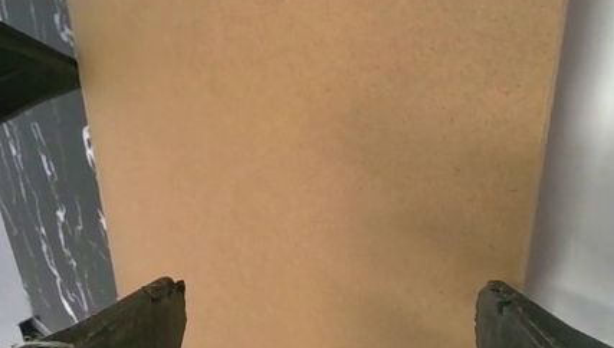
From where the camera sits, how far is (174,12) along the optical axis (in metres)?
0.271

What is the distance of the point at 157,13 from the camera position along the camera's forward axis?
0.928 feet

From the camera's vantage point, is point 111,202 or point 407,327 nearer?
point 407,327

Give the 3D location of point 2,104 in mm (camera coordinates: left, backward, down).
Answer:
(160, -344, -36)

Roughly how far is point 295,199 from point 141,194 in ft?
0.475

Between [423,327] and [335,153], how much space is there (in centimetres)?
6.4

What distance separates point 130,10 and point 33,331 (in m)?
0.479

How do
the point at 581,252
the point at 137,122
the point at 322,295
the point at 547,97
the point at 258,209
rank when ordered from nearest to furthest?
the point at 547,97 < the point at 581,252 < the point at 322,295 < the point at 258,209 < the point at 137,122

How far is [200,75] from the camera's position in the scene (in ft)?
0.879

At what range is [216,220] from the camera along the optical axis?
29.2 centimetres

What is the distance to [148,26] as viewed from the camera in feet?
0.960

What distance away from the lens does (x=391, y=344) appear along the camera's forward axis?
212 mm

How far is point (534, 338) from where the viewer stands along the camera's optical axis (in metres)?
0.098

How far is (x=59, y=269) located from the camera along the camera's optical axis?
0.526 meters

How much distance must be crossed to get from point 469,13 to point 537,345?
9.1cm

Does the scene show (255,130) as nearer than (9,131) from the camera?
Yes

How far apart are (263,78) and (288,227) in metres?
0.058

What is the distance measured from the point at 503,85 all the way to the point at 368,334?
109 mm

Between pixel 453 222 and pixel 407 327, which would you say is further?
pixel 407 327

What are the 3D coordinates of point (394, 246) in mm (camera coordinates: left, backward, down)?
(-29, -199, 24)

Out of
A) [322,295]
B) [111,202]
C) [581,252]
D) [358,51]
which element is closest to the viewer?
[581,252]

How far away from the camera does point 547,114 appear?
147 mm

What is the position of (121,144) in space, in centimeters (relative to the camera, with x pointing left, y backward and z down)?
(10.1, -35.5, -1.6)
